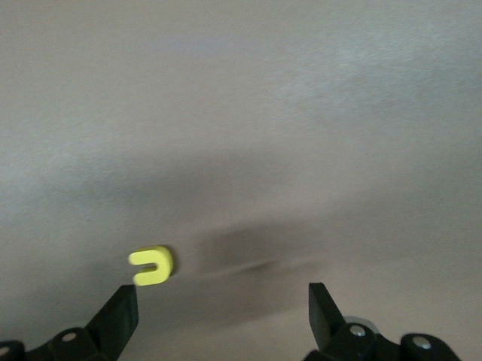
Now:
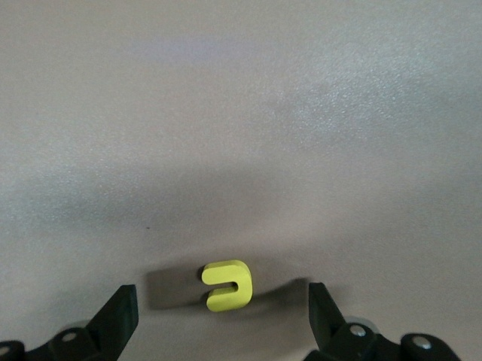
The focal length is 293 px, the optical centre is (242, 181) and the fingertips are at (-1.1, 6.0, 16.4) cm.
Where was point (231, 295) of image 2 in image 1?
[154, 273]
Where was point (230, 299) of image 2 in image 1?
[153, 276]
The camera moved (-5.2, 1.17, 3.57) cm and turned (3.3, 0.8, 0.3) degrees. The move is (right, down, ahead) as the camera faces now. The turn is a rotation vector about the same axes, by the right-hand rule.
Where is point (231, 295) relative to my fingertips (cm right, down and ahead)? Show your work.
Same point in image 1: (154, 273)
Lens distortion: small
Corrected for the turn = (154, 273) rotated by (-3.3, -0.8, -0.3) degrees = (148, 293)
Disparity in x = 148 − 231 = -83 px
Pixels from centre = 148 − 242 = -94 px
Depth = (focal length × move right − pixels from centre × move ahead) / disparity = (293 × (-5.2) − (-94) × 3.57) / (-83) = (-1523.6 − (-335.58)) / (-83) = -1188.02 / (-83) = 14.3 cm
Right of the camera = (x − centre x) × depth / focal length = (231 − 242) × 14.3 / 293 = -0.5 cm
Down from the camera = (y − centre y) × depth / focal length = (295 − 181) × 14.3 / 293 = 5.6 cm
From the fingertips = (right, down, depth) − fingertips = (-0.5, 5.6, 14.3) − (-1.1, 6.0, 16.4) = (0.6, -0.4, -2.1) cm
Would closing now pinch that exact spot? yes
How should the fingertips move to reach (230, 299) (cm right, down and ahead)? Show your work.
Same point in image 1: (153, 276)
Lens distortion: small
Corrected for the turn = (153, 276) rotated by (-3.3, -0.8, -0.3) degrees = (147, 296)
Disparity in x = 147 − 230 = -83 px
Pixels from centre = 147 − 242 = -95 px
Depth = (focal length × move right − pixels from centre × move ahead) / disparity = (293 × (-5.2) − (-95) × 3.57) / (-83) = (-1523.6 − (-339.15)) / (-83) = -1184.45 / (-83) = 14.3 cm
Right of the camera = (x − centre x) × depth / focal length = (230 − 242) × 14.3 / 293 = -0.6 cm
Down from the camera = (y − centre y) × depth / focal length = (299 − 181) × 14.3 / 293 = 5.8 cm
From the fingertips = (right, down, depth) − fingertips = (-0.6, 5.8, 14.3) − (-1.1, 6.0, 16.4) = (0.5, -0.2, -2.1) cm
Would closing now pinch that exact spot? yes
